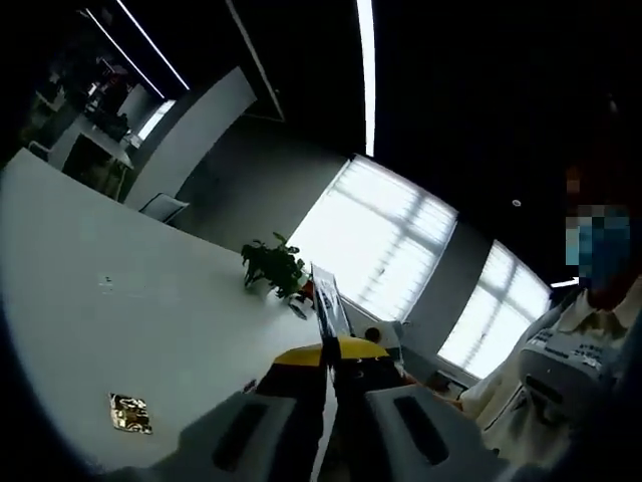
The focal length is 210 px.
**Question:** Need depth of pixel (357,250) from the camera. Roughly is fine.
**Answer:** approx. 9 ft

**Question:** From this vantage point, how far off is the potted plant @ (271,268)? Roughly is fine.
**Answer:** approx. 3 ft

**Question:** the camera and pixel (197,199) more than 12 ft apart? Reply YES or NO.
**Answer:** NO

**Question:** Pixel (261,311) vs pixel (369,318): is the first one nearer the camera? Reply YES or NO.
**Answer:** YES

**Question:** I want to know how far pixel (421,341) is from the camera. Roughly is fine.
**Answer:** approx. 7 ft

**Question:** Need depth of pixel (235,173) from the camera. Roughly is fine.
**Answer:** approx. 10 ft

**Question:** Tell me the distance from the viewpoint to pixel (332,201). Roughly is fine.
**Answer:** approx. 9 ft

**Question:** Roughly how far is pixel (235,173) from pixel (421,341) in the actual scene? Roughly is fine.
**Answer:** approx. 11 ft

